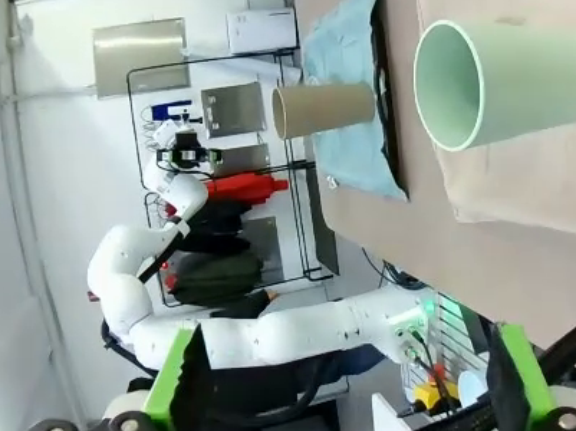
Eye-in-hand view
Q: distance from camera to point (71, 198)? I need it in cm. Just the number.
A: 426.2
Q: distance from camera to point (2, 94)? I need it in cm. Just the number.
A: 383.7
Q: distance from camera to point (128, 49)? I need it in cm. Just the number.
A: 403.4
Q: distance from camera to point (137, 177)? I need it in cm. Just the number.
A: 431.7
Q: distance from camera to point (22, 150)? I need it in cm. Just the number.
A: 408.3
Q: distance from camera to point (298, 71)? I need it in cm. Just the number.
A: 441.0
